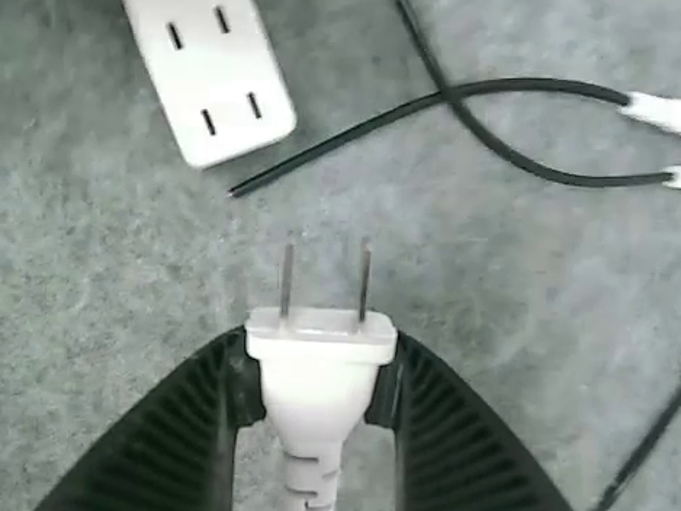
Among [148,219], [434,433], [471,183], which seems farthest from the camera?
[471,183]

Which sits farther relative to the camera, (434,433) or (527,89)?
(527,89)

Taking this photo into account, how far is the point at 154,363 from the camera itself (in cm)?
20.2

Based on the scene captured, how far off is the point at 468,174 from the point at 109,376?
12.7 centimetres

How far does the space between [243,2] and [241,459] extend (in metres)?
0.140

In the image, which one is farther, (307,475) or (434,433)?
(307,475)

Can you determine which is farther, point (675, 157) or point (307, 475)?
point (675, 157)

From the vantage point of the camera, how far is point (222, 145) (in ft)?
0.540

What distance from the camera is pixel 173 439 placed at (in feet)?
0.319

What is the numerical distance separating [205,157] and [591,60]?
12.9 cm

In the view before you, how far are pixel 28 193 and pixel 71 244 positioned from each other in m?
0.018

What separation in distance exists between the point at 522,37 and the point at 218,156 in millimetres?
103

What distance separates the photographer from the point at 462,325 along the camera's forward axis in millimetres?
224

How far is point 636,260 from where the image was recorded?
23.5 cm

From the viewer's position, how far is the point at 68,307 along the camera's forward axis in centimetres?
19.1

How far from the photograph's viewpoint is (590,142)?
217 mm

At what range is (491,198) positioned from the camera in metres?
0.214

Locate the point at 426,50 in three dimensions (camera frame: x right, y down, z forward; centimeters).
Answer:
(2.6, -6.2, 19.4)

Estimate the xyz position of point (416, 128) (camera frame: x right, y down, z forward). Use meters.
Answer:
(0.023, -0.039, 0.202)

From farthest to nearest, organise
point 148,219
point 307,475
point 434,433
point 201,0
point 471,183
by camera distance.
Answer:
point 471,183, point 148,219, point 201,0, point 307,475, point 434,433

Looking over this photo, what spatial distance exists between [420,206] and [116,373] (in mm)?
106

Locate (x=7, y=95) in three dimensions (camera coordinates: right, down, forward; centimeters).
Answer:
(-8.6, -4.2, 17.3)

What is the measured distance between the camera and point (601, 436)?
252 mm
